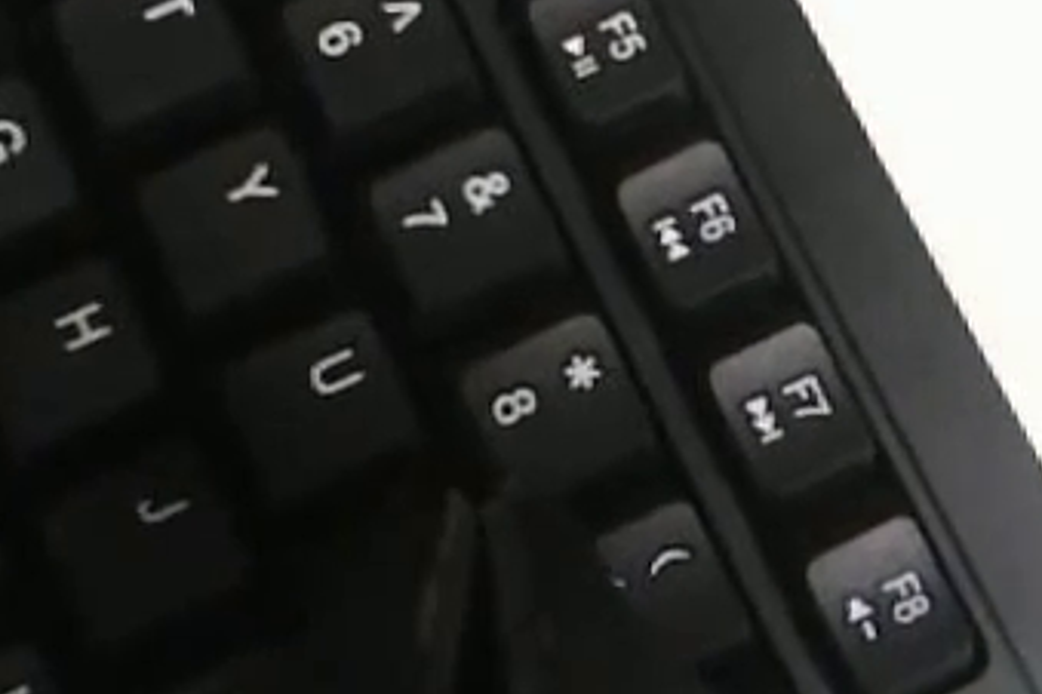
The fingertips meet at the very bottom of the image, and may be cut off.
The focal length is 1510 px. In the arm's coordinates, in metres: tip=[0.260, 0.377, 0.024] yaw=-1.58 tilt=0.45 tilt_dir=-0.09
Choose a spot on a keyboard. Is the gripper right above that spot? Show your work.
Keyboard: pixel (149, 87)
Spot straight below the gripper: (466, 652)
Gap right in the picture ≈ -0.030 m
Gap up in the picture ≈ 0.051 m
Picture right, in the arm's axes = (cos(yaw), sin(yaw)) = (cos(-1.58), sin(-1.58)) = (-0.009, -1.000)
Picture up, in the arm's axes = (-sin(yaw), cos(yaw)) = (1.000, -0.009)
Move = gap right × picture right + gap up × picture up = -0.030 × (-0.009, -1.000) + 0.051 × (1.000, -0.009) = (0.051, 0.030) m
New position = tip + move = (0.260, 0.377) + (0.051, 0.030) = (0.311, 0.407) m
Distance to move = √(0.051² + 0.030²) = 0.059 m
Lined up (within 0.02 m)? 0.059 ≥ 0.02, so no
